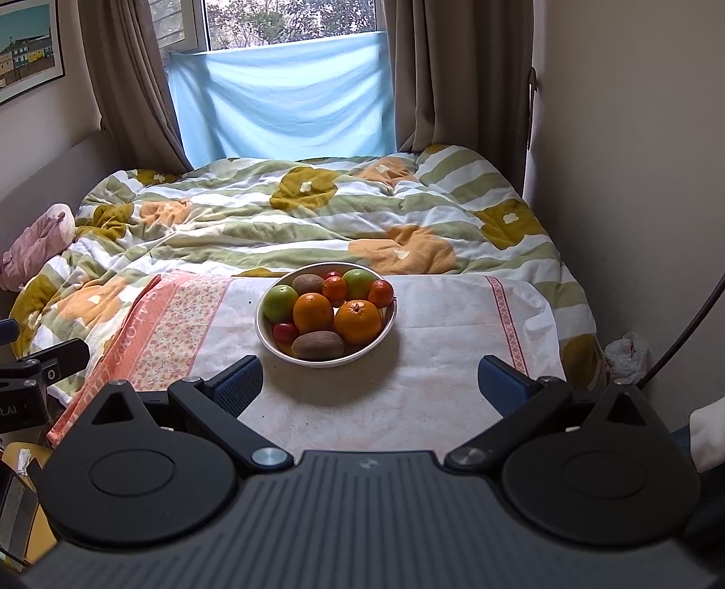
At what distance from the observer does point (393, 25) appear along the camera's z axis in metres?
1.092

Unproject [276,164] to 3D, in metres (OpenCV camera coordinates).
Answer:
(-0.365, -0.466, 1.288)

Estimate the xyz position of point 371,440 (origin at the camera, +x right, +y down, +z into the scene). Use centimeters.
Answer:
(0.5, 18.4, 35.4)

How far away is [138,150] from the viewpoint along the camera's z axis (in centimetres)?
142.9

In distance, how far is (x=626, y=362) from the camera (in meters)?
0.668

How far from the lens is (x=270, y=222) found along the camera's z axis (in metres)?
1.053

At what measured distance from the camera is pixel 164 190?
131.0 cm

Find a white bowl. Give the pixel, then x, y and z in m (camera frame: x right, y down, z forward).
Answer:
(272, 347), at (-0.124, 0.090, 0.428)

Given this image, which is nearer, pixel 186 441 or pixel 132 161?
pixel 186 441

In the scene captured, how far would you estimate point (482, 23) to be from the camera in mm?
1042

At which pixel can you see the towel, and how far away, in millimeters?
[431,363], 434 millimeters

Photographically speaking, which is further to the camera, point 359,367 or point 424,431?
point 359,367

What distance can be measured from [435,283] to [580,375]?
16.95 inches

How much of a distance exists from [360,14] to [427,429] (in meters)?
1.680

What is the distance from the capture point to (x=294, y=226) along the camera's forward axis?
1032 millimetres

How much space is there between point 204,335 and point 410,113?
1.239 meters

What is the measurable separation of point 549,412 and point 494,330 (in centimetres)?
42.4

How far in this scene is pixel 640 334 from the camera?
0.686 meters

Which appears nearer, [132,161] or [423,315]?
[423,315]
